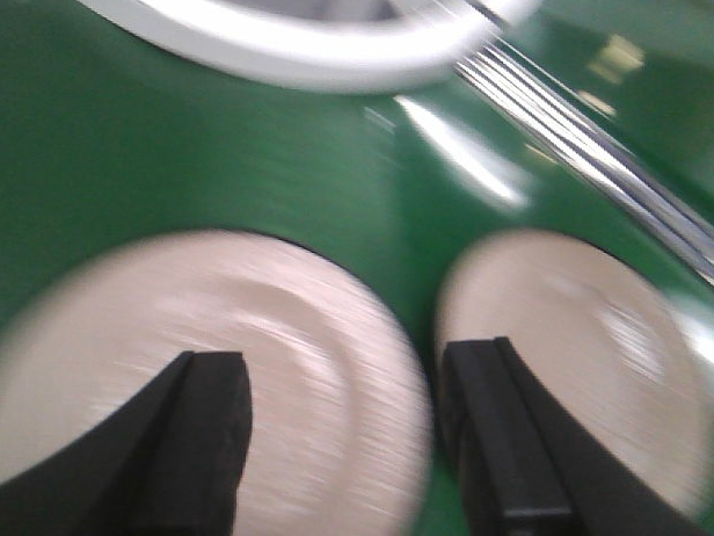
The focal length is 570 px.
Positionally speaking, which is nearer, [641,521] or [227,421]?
[641,521]

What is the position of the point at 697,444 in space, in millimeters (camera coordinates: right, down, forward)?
(238, 123, 412)

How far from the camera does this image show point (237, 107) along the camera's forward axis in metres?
0.463

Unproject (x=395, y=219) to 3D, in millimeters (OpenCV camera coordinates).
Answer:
(32, -39, 461)

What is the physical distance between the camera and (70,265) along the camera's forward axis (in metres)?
0.350

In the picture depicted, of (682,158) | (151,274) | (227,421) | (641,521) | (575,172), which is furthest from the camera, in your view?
(682,158)

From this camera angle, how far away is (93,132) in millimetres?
403

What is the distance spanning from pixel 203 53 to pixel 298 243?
172 millimetres

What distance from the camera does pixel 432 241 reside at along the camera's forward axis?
462 millimetres

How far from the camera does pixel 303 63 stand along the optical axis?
0.465m

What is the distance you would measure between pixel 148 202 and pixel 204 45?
0.140m

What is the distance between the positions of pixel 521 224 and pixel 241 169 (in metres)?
0.250

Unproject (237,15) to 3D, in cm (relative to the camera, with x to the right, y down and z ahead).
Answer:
(-9.8, -20.7, 45.9)

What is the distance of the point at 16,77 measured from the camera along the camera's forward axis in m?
0.403

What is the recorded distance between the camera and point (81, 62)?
0.431 meters

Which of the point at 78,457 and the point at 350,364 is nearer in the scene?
the point at 78,457

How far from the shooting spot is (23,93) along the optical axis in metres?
0.399

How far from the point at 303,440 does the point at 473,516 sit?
0.241 meters

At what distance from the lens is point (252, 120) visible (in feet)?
1.518

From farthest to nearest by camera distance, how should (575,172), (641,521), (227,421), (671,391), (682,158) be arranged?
(682,158)
(575,172)
(671,391)
(227,421)
(641,521)

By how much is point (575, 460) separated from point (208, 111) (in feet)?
1.393

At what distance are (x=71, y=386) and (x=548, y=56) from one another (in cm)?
60.4

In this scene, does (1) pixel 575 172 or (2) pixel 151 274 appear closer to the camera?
(2) pixel 151 274
